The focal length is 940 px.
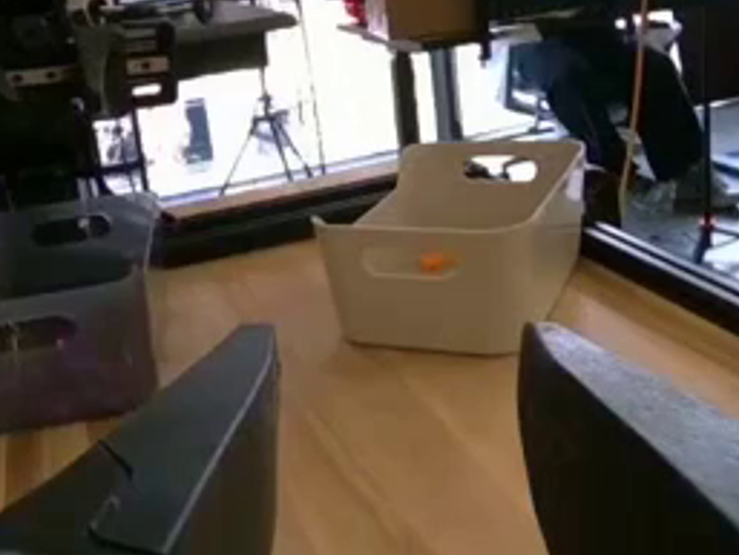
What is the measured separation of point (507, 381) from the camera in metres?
0.531

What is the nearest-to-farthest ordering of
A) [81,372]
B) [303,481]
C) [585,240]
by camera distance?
[303,481], [81,372], [585,240]

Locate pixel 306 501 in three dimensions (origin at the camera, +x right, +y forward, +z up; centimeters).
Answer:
(-3.0, 44.6, -10.4)

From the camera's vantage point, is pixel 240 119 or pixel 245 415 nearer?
pixel 245 415

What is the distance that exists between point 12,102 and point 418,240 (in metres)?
0.236

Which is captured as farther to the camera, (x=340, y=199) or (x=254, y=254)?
(x=340, y=199)

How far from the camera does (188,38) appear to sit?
3.725 ft

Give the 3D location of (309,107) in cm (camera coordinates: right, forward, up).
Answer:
(-23.8, 359.9, 66.2)

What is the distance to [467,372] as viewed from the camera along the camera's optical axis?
1.792 ft

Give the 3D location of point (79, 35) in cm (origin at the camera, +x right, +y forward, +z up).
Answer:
(-17.6, 55.0, 14.6)

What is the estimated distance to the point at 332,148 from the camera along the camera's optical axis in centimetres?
367.5

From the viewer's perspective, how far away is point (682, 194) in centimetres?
322.4

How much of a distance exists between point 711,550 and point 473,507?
1.226ft

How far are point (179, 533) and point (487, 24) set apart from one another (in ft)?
8.129

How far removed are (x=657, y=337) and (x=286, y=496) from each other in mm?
244

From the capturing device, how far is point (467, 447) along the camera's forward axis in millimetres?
474

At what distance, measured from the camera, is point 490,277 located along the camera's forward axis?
0.535m

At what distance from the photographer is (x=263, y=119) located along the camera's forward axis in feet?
11.646

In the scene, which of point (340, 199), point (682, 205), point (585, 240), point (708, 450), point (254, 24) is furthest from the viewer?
point (682, 205)

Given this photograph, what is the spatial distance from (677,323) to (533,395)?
0.504m

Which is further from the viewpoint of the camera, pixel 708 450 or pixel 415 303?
pixel 415 303

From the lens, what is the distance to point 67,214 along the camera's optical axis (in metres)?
0.686

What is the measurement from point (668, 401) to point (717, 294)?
20.49 inches
